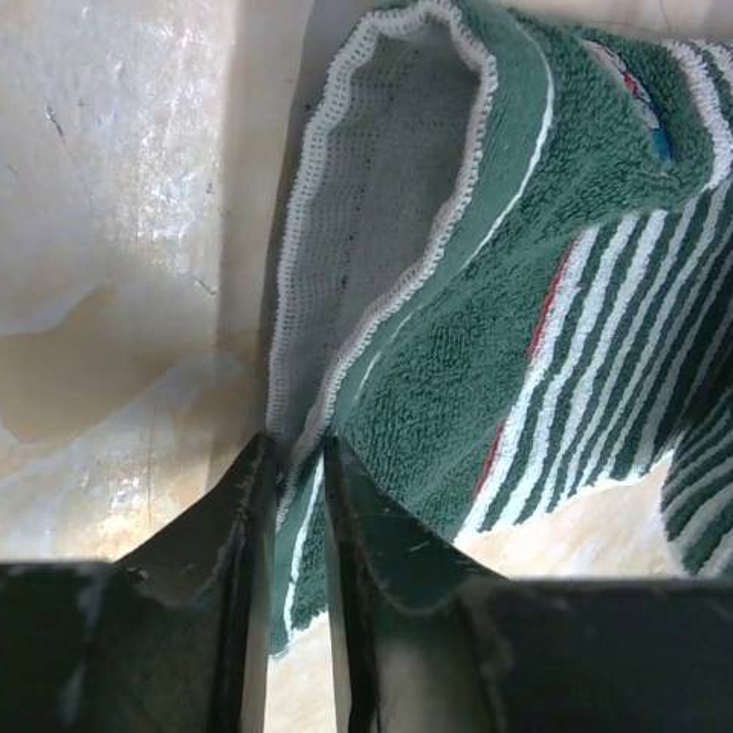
Please estimate the fingertips' distance from the green terry. Use mm. Answer: 103
